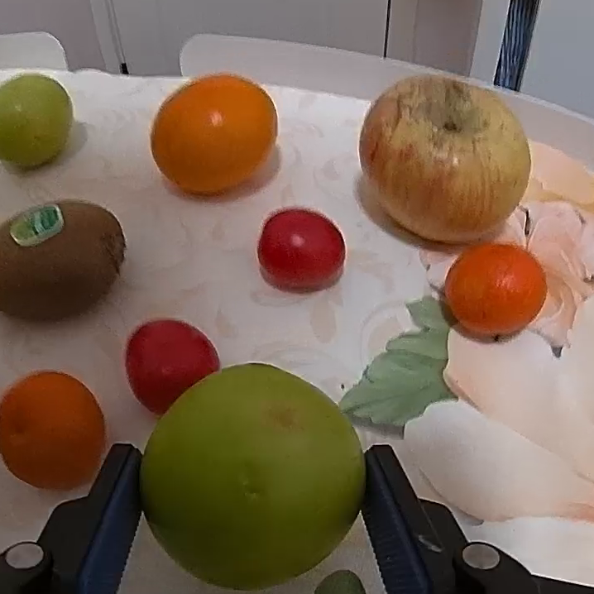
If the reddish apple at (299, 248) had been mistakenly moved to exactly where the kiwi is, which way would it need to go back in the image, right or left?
right
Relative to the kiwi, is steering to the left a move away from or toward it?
toward
